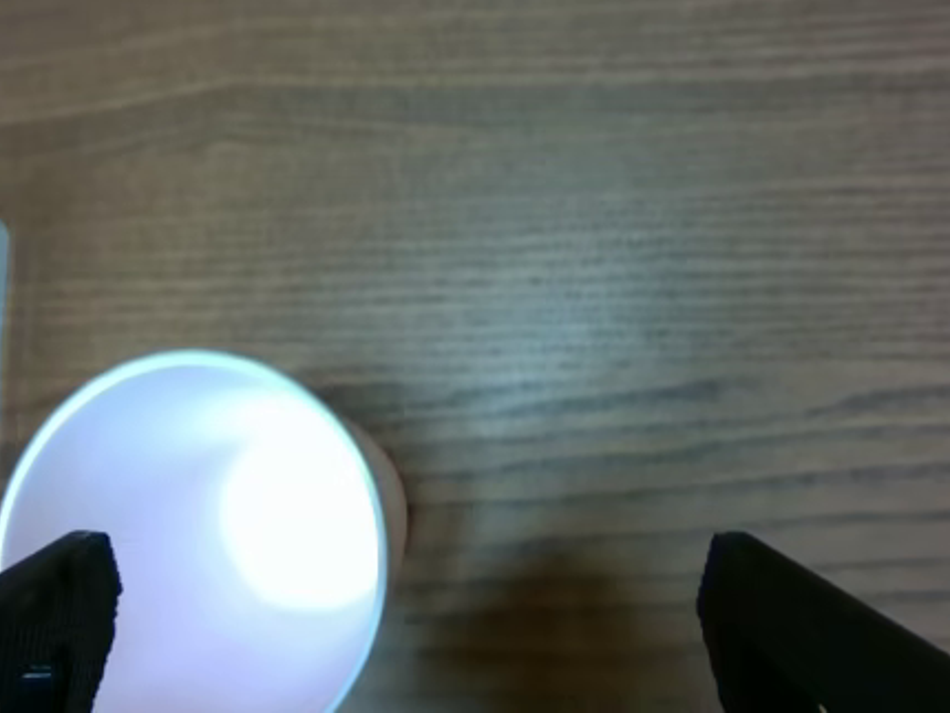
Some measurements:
<question>With the camera turning leftward, would whatever is at the centre of the current view leave the shot earlier or later than the cup located at (195, 460)?</question>
<answer>earlier</answer>
<question>For someone facing the lens head-on, which arm, left or right, would have to reach across their body to touch the cup located at (195, 460)?</question>
<answer>left</answer>
